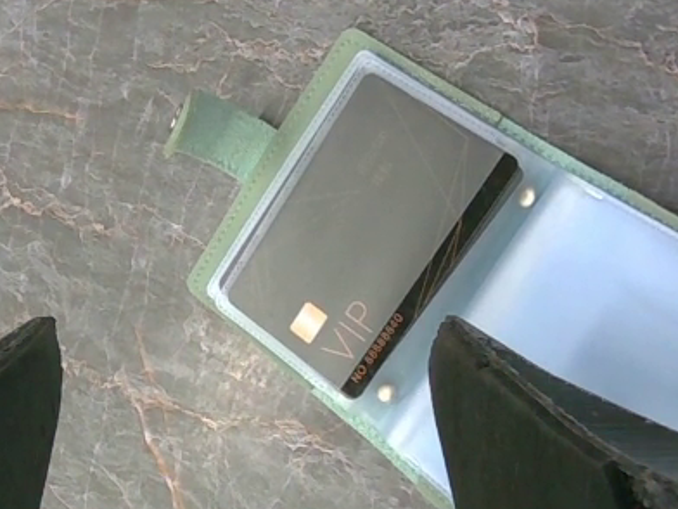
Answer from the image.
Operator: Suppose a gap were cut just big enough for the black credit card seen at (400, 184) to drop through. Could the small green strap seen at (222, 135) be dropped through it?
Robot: Yes
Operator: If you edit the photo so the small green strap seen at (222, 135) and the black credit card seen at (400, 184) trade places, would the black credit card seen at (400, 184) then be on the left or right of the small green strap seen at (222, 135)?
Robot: Left
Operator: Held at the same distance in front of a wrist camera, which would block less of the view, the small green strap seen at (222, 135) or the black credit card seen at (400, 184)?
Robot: The small green strap
